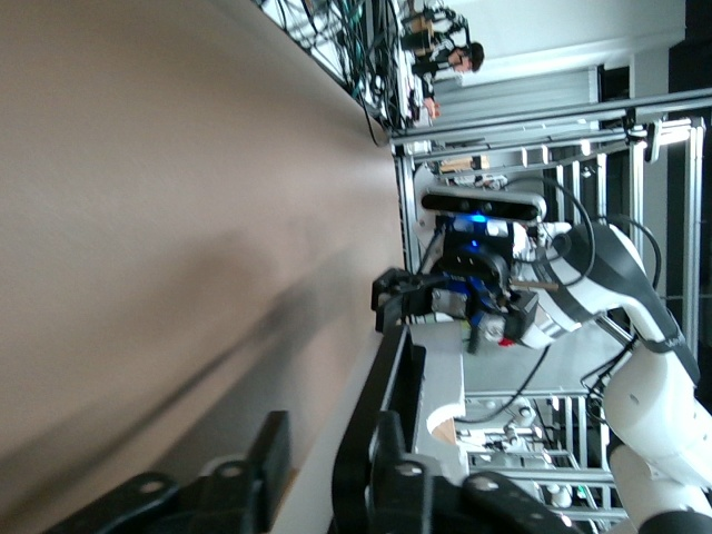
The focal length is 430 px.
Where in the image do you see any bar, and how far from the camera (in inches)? 378,377, 7.4 inches
